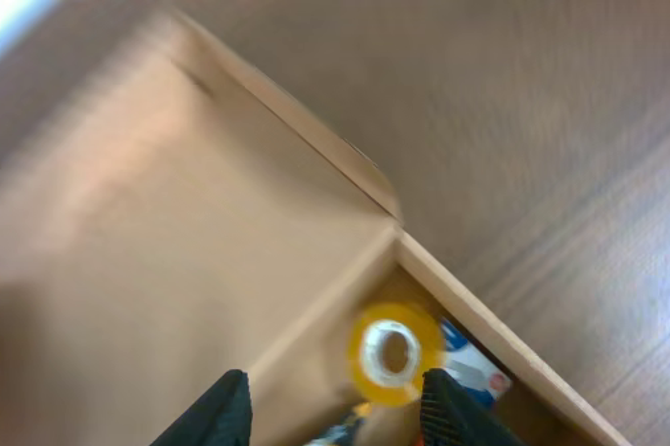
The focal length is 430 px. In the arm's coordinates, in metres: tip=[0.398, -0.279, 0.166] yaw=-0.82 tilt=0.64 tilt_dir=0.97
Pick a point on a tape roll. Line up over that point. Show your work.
Tape roll: at (395, 351)
Where the gripper would land: (382, 343)
Gap right in the picture ≈ 0.007 m
Gap up in the picture ≈ -0.004 m
Picture right, in the arm's axes = (cos(yaw), sin(yaw)) = (cos(-0.82), sin(-0.82)) = (0.682, -0.731)
Picture up, in the arm's axes = (-sin(yaw), cos(yaw)) = (0.731, 0.682)
Move = gap right * picture right + gap up * picture up = 0.007 * (0.682, -0.731) + (-0.004) * (0.731, 0.682) = (0.002, -0.008) m
Goal = tip + move = (0.398, -0.279) + (0.002, -0.008) = (0.400, -0.287) m
Distance to move = sqrt(0.002^2 + (-0.008)^2) = 0.008 m
Lined up already (within 0.02 m)? 0.008 < 0.02, so yes
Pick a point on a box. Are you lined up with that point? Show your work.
Box: at (174, 246)
Where the gripper would land: (382, 343)
Gap right in the picture ≈ -0.096 m
Gap up in the picture ≈ 0.048 m
Picture right, in the arm's axes = (cos(yaw), sin(yaw)) = (cos(-0.82), sin(-0.82)) = (0.682, -0.731)
Picture up, in the arm's axes = (-sin(yaw), cos(yaw)) = (0.731, 0.682)
Move = gap right * picture right + gap up * picture up = -0.096 * (0.682, -0.731) + 0.048 * (0.731, 0.682) = (-0.030, 0.103) m
Goal = tip + move = (0.398, -0.279) + (-0.030, 0.103) = (0.368, -0.176) m
Distance to move = sqrt((-0.030)^2 + 0.103^2) = 0.107 m
Lined up (within 0.02 m)? 0.107 >= 0.02, so no
